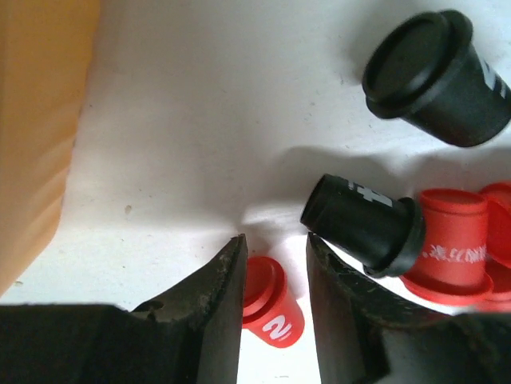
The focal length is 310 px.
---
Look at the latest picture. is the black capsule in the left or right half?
right
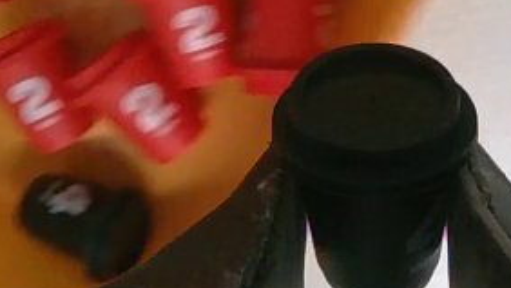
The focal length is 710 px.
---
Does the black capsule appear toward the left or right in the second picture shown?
left
